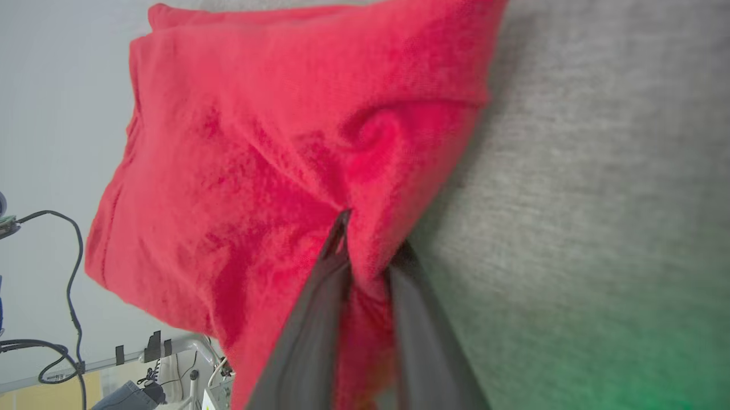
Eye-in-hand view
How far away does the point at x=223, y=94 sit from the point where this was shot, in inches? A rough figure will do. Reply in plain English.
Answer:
I'd say 5 inches.
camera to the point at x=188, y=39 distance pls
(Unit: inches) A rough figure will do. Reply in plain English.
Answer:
I'd say 5 inches.
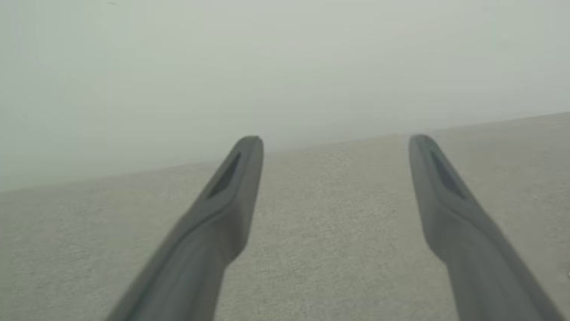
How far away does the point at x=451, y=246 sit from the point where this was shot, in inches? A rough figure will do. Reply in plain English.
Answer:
I'd say 3 inches.
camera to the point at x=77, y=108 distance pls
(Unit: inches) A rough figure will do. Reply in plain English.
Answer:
I'd say 24 inches.
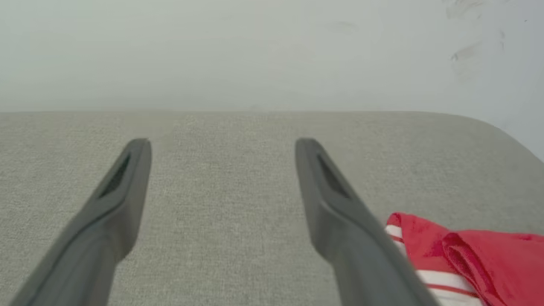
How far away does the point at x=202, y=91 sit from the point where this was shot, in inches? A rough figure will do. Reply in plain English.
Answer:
I'd say 26 inches.
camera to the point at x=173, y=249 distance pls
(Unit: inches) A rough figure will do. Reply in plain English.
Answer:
I'd say 11 inches.
